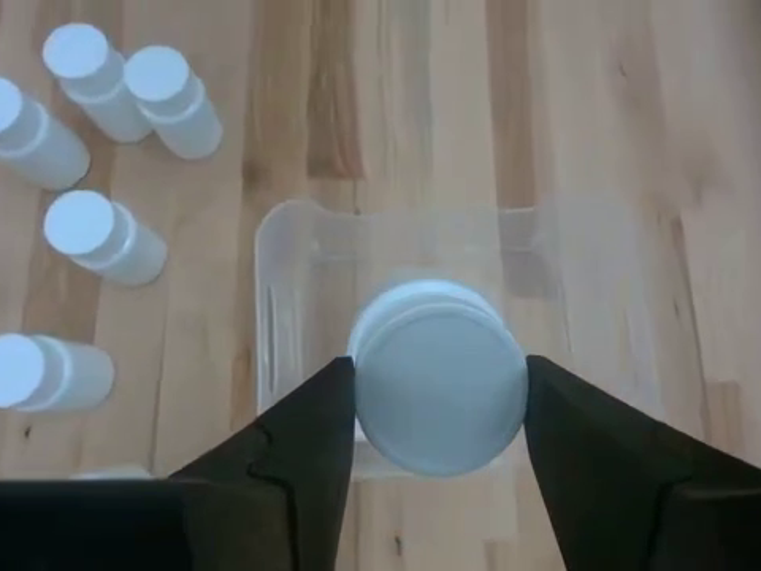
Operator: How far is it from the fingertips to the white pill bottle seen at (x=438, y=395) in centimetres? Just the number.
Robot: 0.6
